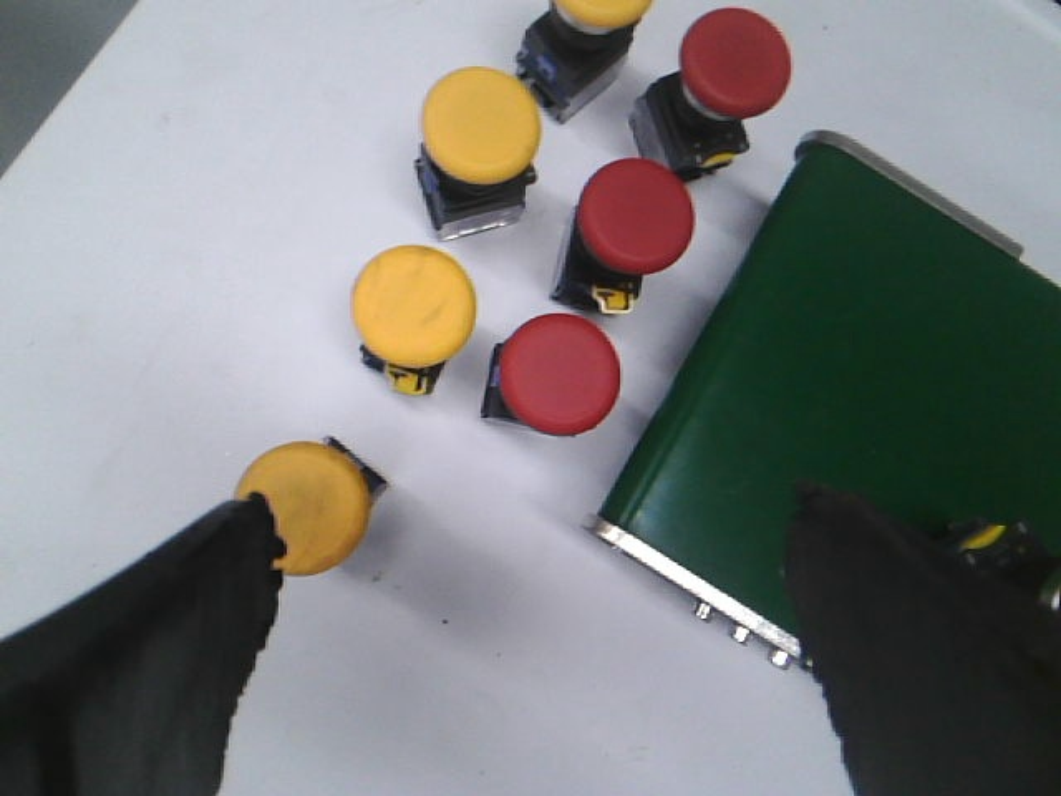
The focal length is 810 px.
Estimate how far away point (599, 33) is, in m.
0.278
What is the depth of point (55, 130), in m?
0.314
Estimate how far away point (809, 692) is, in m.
0.322
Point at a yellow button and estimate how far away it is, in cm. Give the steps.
Position in the image: (305, 504)
Opposite edges: (278, 447), (342, 558)
Apparent span = √((342 - 278)² + (558 - 447)²) = 128 px
Real span ≈ 3.7 cm
Distance from the camera = focal length · real span / apparent span = 810 · 3.7 / 128 = 23.4 cm
